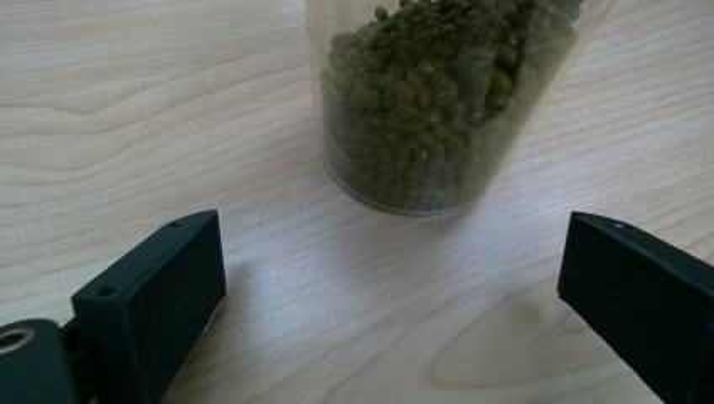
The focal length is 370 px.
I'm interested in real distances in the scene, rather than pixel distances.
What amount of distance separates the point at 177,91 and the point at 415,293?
113mm

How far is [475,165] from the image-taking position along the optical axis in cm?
9.6

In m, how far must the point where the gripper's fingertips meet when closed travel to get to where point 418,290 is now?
0.022

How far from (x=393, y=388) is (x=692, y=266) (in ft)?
0.217

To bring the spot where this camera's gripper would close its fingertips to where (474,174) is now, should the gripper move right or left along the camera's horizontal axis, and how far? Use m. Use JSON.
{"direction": "right", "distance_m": 0.022}

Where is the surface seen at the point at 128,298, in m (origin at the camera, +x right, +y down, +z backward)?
(-0.036, 0.015, -0.057)

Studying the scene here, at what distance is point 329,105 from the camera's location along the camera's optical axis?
82mm

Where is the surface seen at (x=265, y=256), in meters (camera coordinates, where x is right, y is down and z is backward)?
(-0.027, 0.016, -0.106)

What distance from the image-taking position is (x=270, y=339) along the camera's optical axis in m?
0.095

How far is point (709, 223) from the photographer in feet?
0.385

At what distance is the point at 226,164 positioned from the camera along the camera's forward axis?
0.399 ft

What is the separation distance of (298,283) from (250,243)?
2.0cm

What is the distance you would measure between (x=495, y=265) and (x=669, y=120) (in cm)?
9.9

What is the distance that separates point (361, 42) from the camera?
6.5 cm

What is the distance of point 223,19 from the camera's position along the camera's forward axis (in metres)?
0.159

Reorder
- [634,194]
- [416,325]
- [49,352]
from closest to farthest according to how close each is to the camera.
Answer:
[49,352] → [416,325] → [634,194]

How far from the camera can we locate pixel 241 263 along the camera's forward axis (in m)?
0.105

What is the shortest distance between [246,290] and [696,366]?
9.5cm

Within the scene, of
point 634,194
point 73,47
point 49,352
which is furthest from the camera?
point 73,47

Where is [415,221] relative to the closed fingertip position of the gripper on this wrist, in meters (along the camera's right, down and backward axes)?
(0.008, -0.002, 0.000)

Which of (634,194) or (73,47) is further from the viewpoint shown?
(73,47)

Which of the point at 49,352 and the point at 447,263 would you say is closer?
the point at 49,352

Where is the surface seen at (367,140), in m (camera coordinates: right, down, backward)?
(0.002, -0.014, -0.085)

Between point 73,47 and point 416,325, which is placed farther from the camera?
point 73,47

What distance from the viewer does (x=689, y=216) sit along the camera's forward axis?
118 mm

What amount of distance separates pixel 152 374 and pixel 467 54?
0.078m

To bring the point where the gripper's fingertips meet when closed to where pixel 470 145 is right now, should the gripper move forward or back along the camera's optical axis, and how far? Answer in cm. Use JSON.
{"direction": "back", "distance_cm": 2.6}
